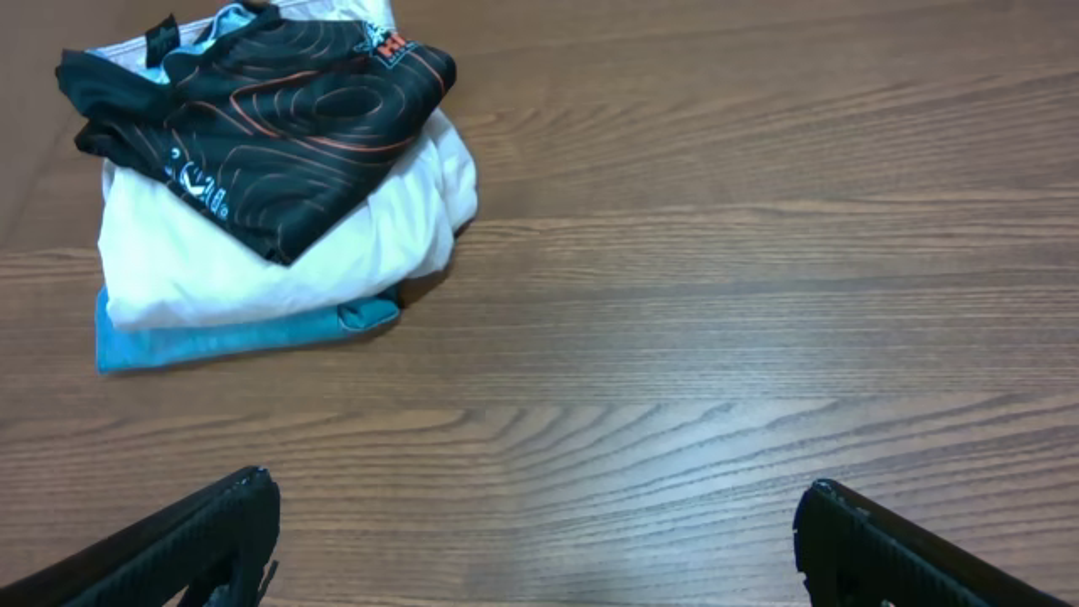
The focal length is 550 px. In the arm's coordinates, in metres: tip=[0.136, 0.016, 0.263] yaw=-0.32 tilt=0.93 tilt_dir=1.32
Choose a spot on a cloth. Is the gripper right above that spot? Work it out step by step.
Cloth: at (147, 348)
Where the gripper would land: (580, 559)
Error right in the image: about -0.321 m
Error up in the image: about 0.143 m
Image right, in the arm's axes = (cos(yaw), sin(yaw)) = (cos(-0.32), sin(-0.32)) = (0.949, -0.315)
Image up, in the arm's axes = (-sin(yaw), cos(yaw)) = (0.315, 0.949)
Move = error right * image right + error up * image up = -0.321 * (0.949, -0.315) + 0.143 * (0.315, 0.949) = (-0.260, 0.237) m
Goal = tip + move = (0.136, 0.016) + (-0.260, 0.237) = (-0.124, 0.253) m
Distance to move = sqrt((-0.260)^2 + 0.237^2) = 0.352 m
Lined up (within 0.02 m)? 0.352 >= 0.02, so no
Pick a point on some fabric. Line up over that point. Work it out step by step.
Fabric: at (272, 120)
Where the gripper would land: (580, 559)
Error right in the image: about -0.205 m
Error up in the image: about 0.275 m
Image right, in the arm's axes = (cos(yaw), sin(yaw)) = (cos(-0.32), sin(-0.32)) = (0.949, -0.315)
Image up, in the arm's axes = (-sin(yaw), cos(yaw)) = (0.315, 0.949)
Move = error right * image right + error up * image up = -0.205 * (0.949, -0.315) + 0.275 * (0.315, 0.949) = (-0.108, 0.326) m
Goal = tip + move = (0.136, 0.016) + (-0.108, 0.326) = (0.028, 0.342) m
Distance to move = sqrt((-0.108)^2 + 0.326^2) = 0.343 m
Already lined up (within 0.02 m)? 0.343 >= 0.02, so no
